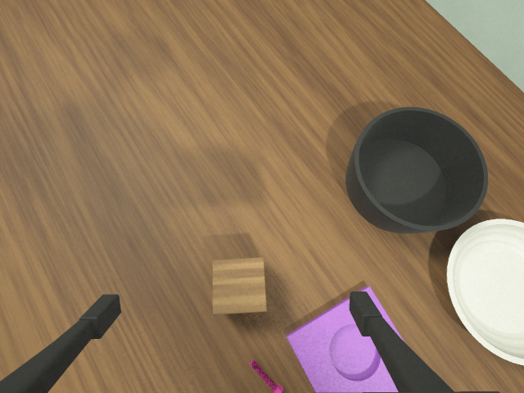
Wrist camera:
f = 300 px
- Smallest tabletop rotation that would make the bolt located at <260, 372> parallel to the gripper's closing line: 46 degrees
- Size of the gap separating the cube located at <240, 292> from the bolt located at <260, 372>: 36 mm
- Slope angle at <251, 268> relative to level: 0 degrees
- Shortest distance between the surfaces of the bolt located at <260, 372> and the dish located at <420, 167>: 147 mm
